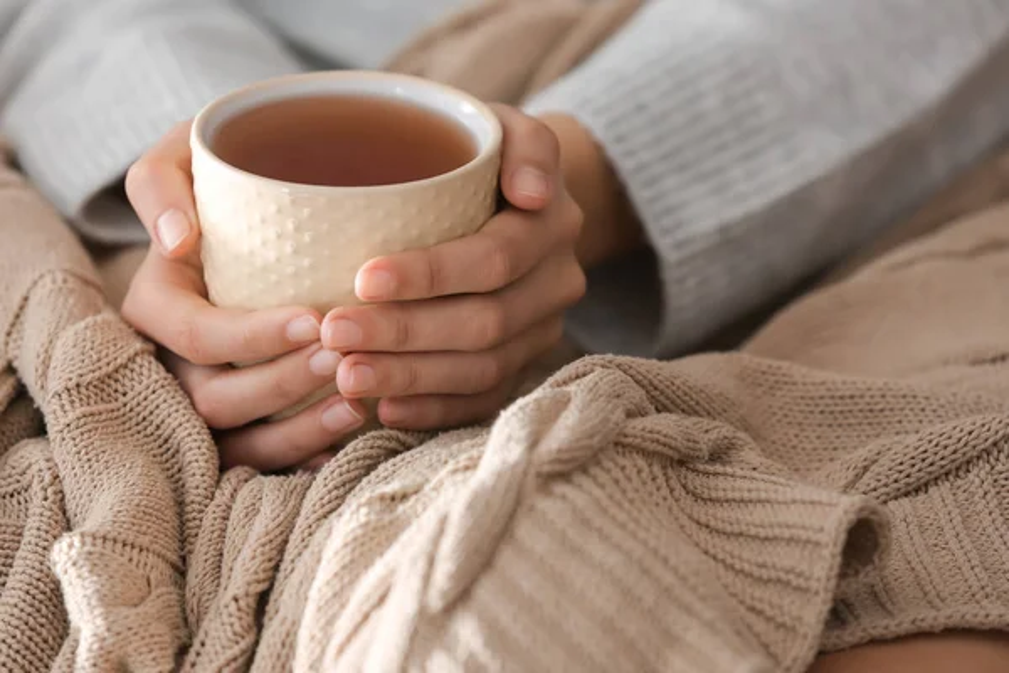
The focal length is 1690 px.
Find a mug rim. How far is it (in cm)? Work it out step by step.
Pixel: (345, 74)
Edges: (194, 125), (503, 132)
Size in pixels = √((503 - 194)² + (132 - 125)²) = 309 px
Physical size ≈ 9.6 cm
Depth = focal length × physical size / size in pixels = 1690 × 9.6 / 309 = 52.5 cm
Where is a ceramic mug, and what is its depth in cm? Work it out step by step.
Pixel: (332, 219)
Edges: (200, 246), (500, 142)
Size in pixels = √((500 - 200)² + (246 - 142)²) = 318 px
Physical size ≈ 9.6 cm
Depth = focal length × physical size / size in pixels = 1690 × 9.6 / 318 = 51.0 cm
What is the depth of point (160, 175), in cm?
56.1
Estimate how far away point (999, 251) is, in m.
0.714
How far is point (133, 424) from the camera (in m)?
0.544
